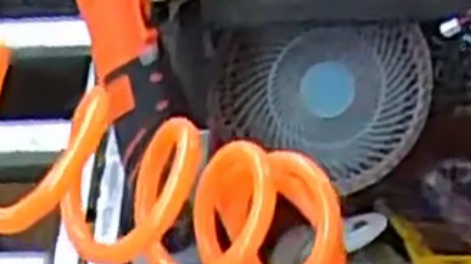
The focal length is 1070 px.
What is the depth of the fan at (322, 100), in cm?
99.9
